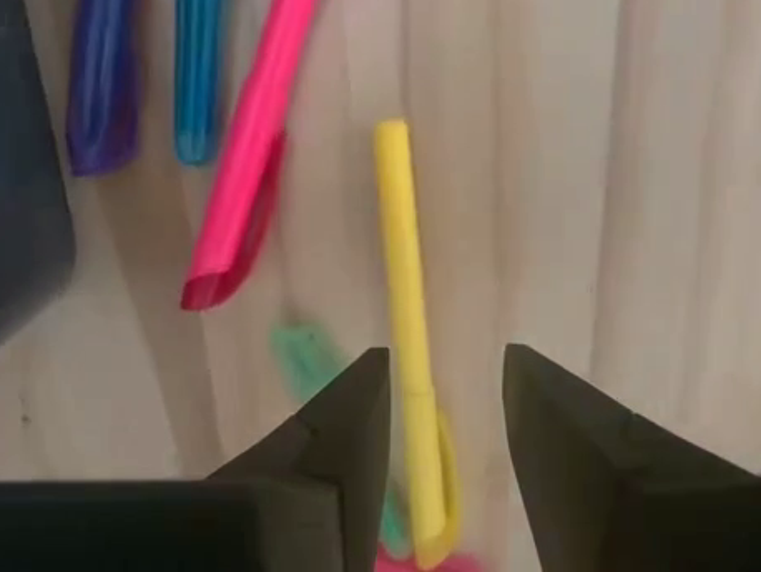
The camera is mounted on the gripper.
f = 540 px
From the end effector's own viewpoint, up or down to point at the yellow marker seen at (x=427, y=441)? Format: JSON -> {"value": "down"}
From the end effector's own viewpoint, up or down to point at the pink marker seen at (x=250, y=163)? Format: JSON -> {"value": "up"}
How far must I translate sideways so my jaws align with the pink marker seen at (x=250, y=163)? (Unit: cm) Format: JSON Count left as positive. -> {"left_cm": 4.9}
How far ahead along the tool axis is the yellow marker seen at (x=427, y=441) from the TCP? (Unit: cm) Format: JSON -> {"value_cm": 3.7}
The pink marker seen at (x=250, y=163): still ahead of the fingertips after they advance 3 centimeters in the direction they face? Format: JSON -> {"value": true}
